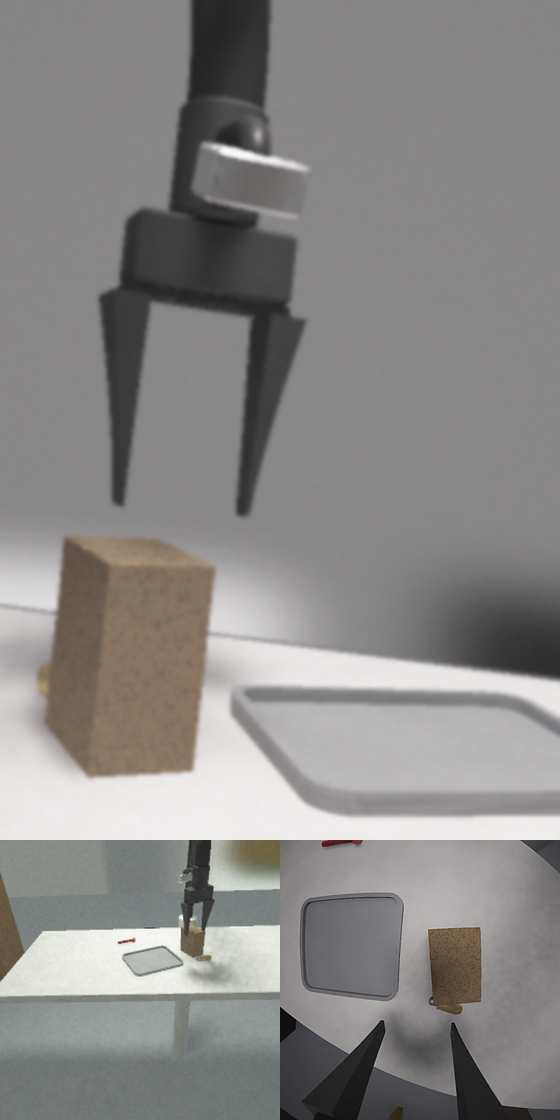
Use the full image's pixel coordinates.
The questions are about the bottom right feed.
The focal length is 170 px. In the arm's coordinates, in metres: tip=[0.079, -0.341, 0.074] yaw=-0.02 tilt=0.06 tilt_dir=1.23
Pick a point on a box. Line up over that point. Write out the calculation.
Box: pixel (455, 965)
Spot straight below the gripper: (422, 992)
Gap right in the picture ≈ 0.037 m
Gap up in the picture ≈ 0.061 m
Picture right, in the arm's axes = (cos(yaw), sin(yaw)) = (cos(-0.02), sin(-0.02)) = (1.000, -0.020)
Picture up, in the arm's axes = (-sin(yaw), cos(yaw)) = (0.020, 1.000)
Move = gap right * picture right + gap up * picture up = 0.037 * (1.000, -0.020) + 0.061 * (0.020, 1.000) = (0.038, 0.060) m
New position = tip + move = (0.079, -0.341) + (0.038, 0.060) = (0.117, -0.281) m
Distance to move = sqrt(0.038^2 + 0.060^2) = 0.071 m
Already lined up (within 0.02 m)? 0.071 >= 0.02, so no
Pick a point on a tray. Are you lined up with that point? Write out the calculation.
Tray: pixel (351, 945)
Spot straight below the gripper: (422, 992)
Gap right in the picture ≈ -0.113 m
Gap up in the picture ≈ 0.076 m
Picture right, in the arm's axes = (cos(yaw), sin(yaw)) = (cos(-0.02), sin(-0.02)) = (1.000, -0.020)
Picture up, in the arm's axes = (-sin(yaw), cos(yaw)) = (0.020, 1.000)
Move = gap right * picture right + gap up * picture up = -0.113 * (1.000, -0.020) + 0.076 * (0.020, 1.000) = (-0.111, 0.078) m
New position = tip + move = (0.079, -0.341) + (-0.111, 0.078) = (-0.032, -0.263) m
Distance to move = sqrt((-0.111)^2 + 0.078^2) = 0.136 m
Lined up (within 0.02 m)? 0.136 >= 0.02, so no
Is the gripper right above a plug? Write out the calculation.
Plug: pixel (448, 1008)
Spot straight below the gripper: (422, 992)
Gap right in the picture ≈ 0.040 m
Gap up in the picture ≈ -0.019 m
Picture right, in the arm's axes = (cos(yaw), sin(yaw)) = (cos(-0.02), sin(-0.02)) = (1.000, -0.020)
Picture up, in the arm's axes = (-sin(yaw), cos(yaw)) = (0.020, 1.000)
Move = gap right * picture right + gap up * picture up = 0.040 * (1.000, -0.020) + (-0.019) * (0.020, 1.000) = (0.040, -0.020) m
New position = tip + move = (0.079, -0.341) + (0.040, -0.020) = (0.119, -0.361) m
Distance to move = sqrt(0.040^2 + (-0.020)^2) = 0.045 m
Lined up (within 0.02 m)? 0.045 >= 0.02, so no
